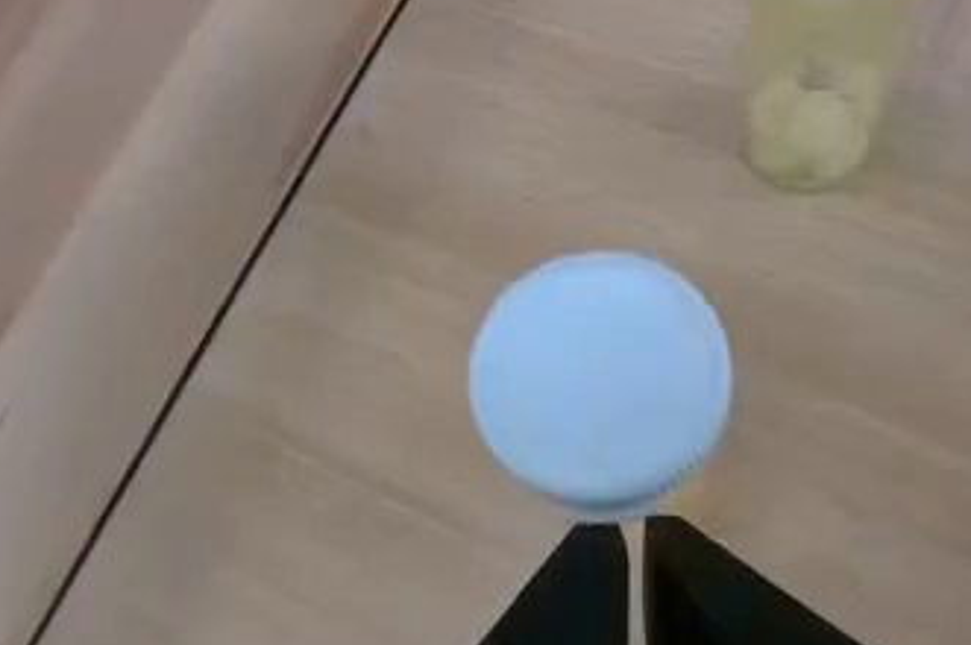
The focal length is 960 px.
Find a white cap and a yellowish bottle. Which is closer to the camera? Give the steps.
White cap: at (599, 494), depth ≈ 9.3 cm
Yellowish bottle: at (834, 30), depth ≈ 12.0 cm
Comparison: 9.3 < 12.0
Closer: white cap
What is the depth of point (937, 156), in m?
0.162
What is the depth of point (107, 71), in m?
0.248
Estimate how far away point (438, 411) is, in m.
0.164
